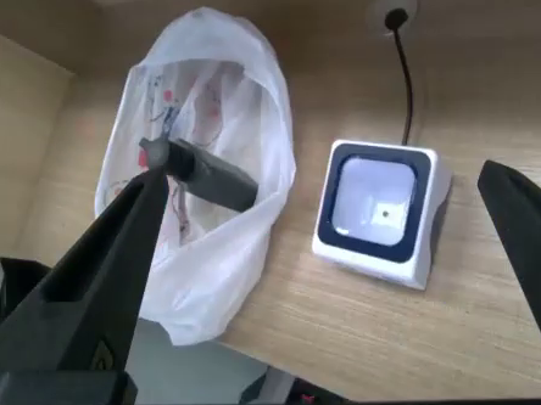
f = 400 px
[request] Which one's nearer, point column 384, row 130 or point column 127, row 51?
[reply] point column 384, row 130
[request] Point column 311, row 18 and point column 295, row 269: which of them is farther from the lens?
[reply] point column 311, row 18
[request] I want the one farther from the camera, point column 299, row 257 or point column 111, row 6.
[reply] point column 111, row 6
